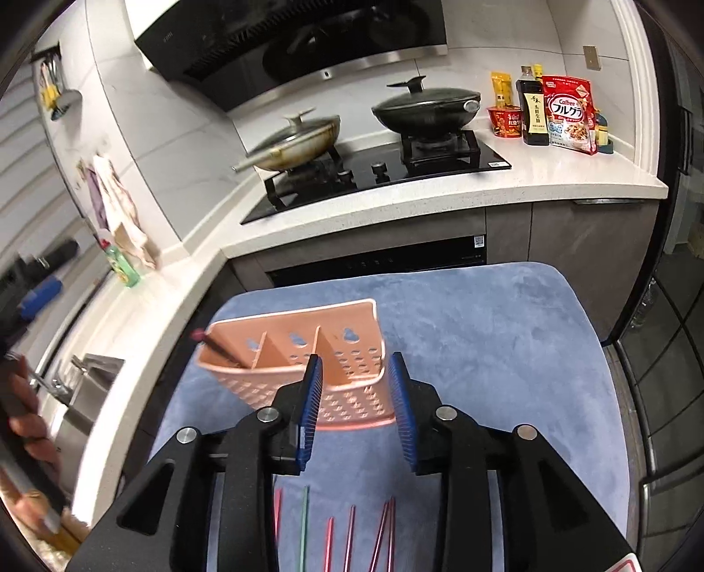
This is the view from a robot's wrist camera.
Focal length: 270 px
Along the optical axis, pixel [396, 127] is offset behind pixel [396, 478] by 0.403 m.
Measured from the camera, pixel [551, 289] is 0.342 m away.
The depth of pixel [232, 243] is 0.667 m.
